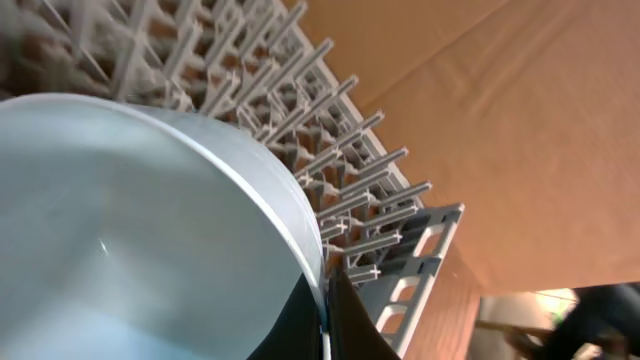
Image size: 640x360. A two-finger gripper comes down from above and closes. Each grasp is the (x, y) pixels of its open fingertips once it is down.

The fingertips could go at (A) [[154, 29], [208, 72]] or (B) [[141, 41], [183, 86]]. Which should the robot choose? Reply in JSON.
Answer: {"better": "A", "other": "misses"}

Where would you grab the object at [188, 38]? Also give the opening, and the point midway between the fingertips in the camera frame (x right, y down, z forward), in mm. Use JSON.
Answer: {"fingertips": [[166, 38], [194, 68]], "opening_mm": 35, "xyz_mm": [-127, -116, 300]}

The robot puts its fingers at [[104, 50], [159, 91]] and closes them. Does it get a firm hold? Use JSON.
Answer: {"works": true}

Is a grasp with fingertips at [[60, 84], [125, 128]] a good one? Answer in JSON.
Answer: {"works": false, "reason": "misses"}

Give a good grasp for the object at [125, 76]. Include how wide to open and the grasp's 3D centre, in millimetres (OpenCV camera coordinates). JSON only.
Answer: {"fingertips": [[110, 57], [151, 86]], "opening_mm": 38, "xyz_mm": [-164, -93, 284]}

